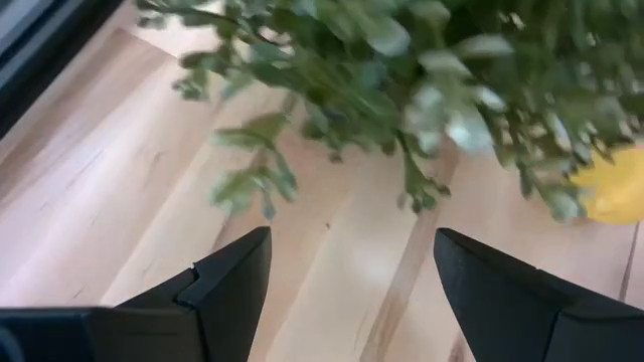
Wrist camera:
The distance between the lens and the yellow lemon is 174 millimeters.
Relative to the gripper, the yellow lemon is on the right.
